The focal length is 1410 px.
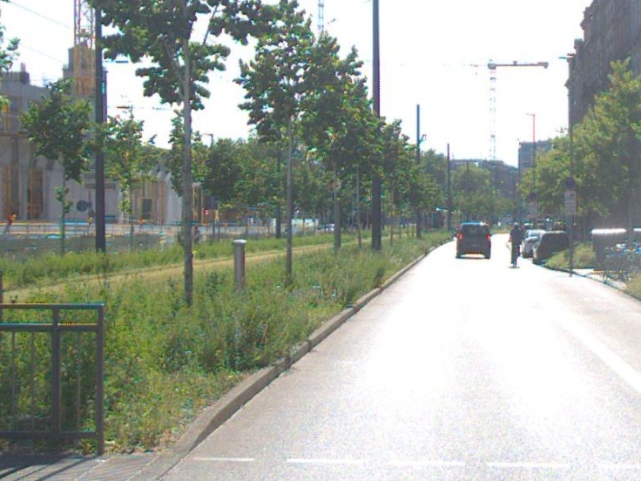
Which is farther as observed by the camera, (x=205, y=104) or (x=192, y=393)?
(x=205, y=104)

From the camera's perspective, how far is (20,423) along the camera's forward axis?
391 inches

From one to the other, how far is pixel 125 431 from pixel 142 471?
1.39 meters

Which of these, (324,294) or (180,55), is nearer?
(180,55)

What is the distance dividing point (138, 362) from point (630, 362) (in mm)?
6961

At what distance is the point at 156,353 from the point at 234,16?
187 inches

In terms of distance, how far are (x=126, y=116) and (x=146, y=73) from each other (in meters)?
40.8

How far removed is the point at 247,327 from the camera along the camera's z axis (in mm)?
15382

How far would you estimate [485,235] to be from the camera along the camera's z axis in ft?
243

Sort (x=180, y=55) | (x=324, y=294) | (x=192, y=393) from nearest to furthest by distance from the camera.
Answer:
(x=192, y=393) < (x=180, y=55) < (x=324, y=294)

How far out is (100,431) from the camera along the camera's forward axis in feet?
32.1

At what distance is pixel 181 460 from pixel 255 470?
66 centimetres

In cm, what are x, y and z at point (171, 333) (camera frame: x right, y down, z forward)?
(-156, 93, 1515)

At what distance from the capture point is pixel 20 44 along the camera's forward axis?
7074 cm

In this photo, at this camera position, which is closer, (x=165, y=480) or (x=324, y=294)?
(x=165, y=480)

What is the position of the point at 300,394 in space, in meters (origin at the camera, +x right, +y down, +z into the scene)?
(-0.17, 1.36, 13.22)

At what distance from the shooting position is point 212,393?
12370mm

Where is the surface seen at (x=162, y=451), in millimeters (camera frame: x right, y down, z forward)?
(-1083, 1389, 9944)

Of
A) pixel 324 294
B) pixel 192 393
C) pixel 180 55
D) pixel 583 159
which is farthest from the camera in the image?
pixel 583 159

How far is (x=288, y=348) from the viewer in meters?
16.0

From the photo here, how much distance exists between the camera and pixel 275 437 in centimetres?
1050

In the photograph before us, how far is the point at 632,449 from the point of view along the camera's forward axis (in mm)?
10008

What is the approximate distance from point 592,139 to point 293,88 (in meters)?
32.5
